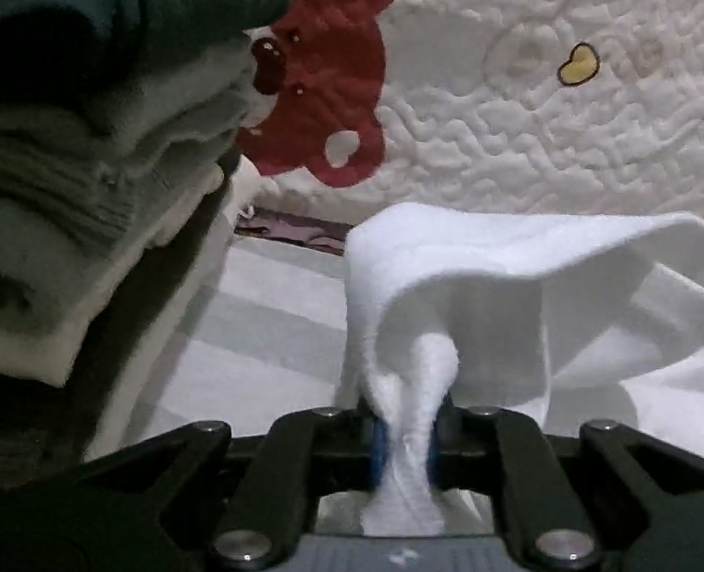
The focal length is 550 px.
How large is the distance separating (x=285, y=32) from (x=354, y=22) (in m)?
0.06

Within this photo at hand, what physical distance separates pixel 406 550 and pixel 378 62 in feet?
1.52

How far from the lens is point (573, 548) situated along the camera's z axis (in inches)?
2.34

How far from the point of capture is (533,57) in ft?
1.45

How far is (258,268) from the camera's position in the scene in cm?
48.1

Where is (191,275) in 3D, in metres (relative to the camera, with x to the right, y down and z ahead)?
(-0.115, -0.007, 0.386)

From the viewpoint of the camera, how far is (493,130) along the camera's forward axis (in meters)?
0.48

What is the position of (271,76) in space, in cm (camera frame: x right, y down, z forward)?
(-7.7, -19.3, 48.3)

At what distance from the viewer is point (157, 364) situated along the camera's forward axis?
1.162 feet

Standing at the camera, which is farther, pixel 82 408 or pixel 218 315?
pixel 218 315

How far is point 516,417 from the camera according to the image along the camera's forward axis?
10.5 centimetres

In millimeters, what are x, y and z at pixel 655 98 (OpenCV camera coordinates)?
(281, -176, 438)

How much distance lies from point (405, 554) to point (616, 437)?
0.169 feet

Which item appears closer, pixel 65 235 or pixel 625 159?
pixel 65 235

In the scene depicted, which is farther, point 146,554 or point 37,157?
point 37,157

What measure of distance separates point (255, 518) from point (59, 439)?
0.601 feet

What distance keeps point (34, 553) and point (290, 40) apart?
47.8 cm

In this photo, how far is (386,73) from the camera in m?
0.47

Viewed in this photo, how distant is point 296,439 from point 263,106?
45.0 cm

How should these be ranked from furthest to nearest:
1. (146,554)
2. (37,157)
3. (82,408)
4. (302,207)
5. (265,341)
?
(302,207), (265,341), (82,408), (37,157), (146,554)

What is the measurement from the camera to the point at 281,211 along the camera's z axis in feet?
1.80

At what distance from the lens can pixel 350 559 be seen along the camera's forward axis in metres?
0.06

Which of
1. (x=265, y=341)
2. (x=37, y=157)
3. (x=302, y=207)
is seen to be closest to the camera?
(x=37, y=157)
